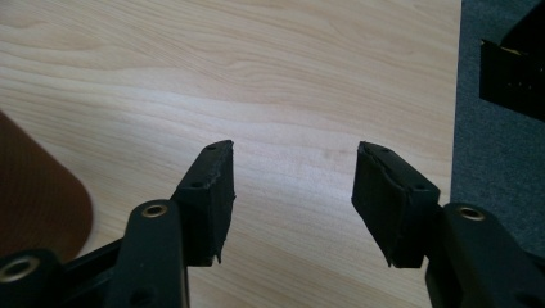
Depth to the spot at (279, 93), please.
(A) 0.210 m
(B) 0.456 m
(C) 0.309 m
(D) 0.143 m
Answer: A
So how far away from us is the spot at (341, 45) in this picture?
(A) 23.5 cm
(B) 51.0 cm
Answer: A
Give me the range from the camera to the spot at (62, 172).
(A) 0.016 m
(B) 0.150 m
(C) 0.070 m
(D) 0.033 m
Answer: B
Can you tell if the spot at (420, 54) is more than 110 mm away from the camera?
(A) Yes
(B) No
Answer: A
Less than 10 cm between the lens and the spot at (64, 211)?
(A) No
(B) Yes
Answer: A
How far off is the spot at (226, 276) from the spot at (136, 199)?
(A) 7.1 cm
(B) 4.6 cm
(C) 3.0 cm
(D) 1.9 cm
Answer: A
